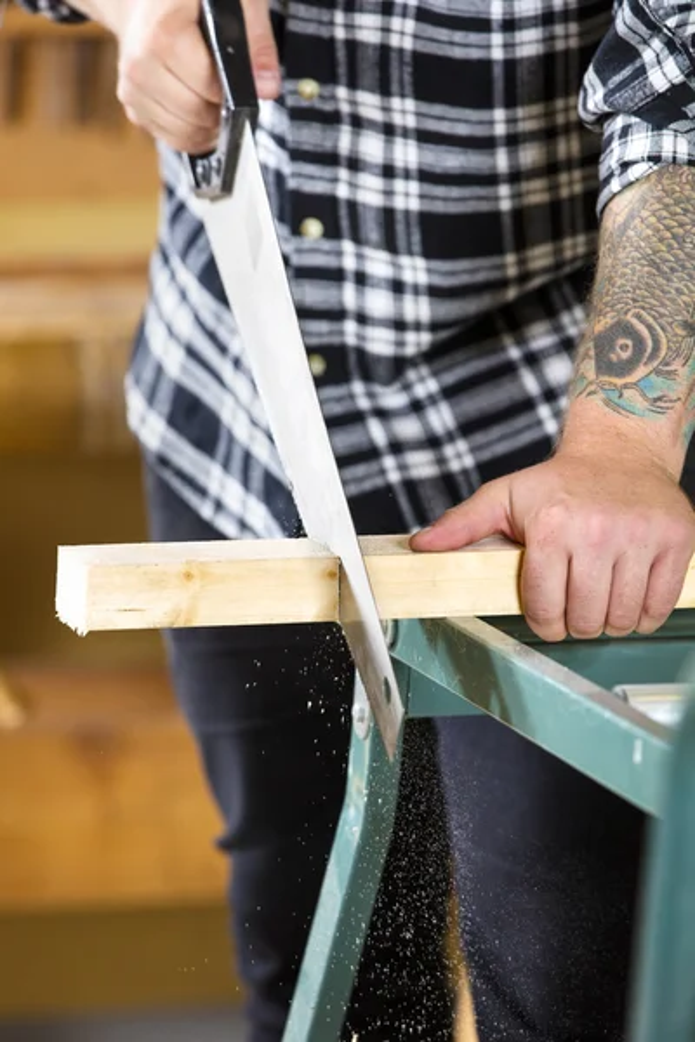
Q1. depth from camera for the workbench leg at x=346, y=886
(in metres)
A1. 1.36m

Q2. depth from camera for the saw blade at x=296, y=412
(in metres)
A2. 1.33m

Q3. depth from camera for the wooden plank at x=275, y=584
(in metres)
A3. 1.23m

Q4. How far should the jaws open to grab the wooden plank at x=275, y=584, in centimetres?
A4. 4cm

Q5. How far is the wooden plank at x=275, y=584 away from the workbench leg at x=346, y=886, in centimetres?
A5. 22cm

